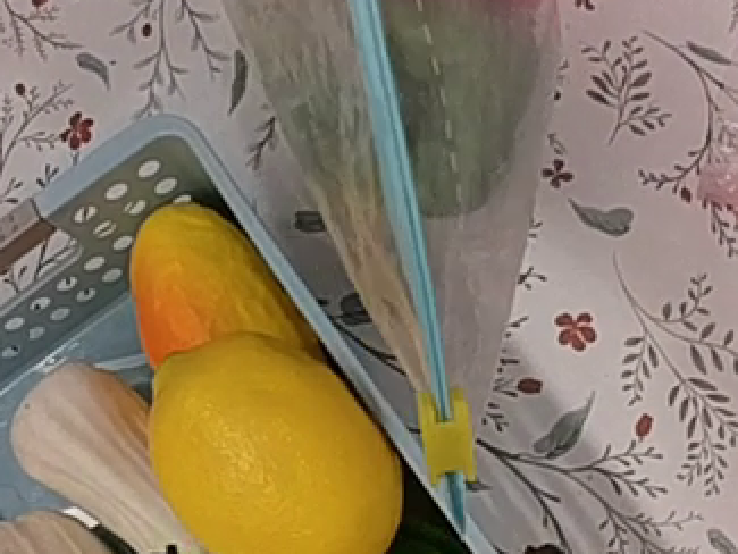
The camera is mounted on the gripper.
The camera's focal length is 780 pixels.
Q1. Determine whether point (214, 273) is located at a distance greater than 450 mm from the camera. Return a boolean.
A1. False

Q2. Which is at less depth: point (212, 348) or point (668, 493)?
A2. point (212, 348)

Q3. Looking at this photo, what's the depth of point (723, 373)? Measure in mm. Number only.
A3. 294

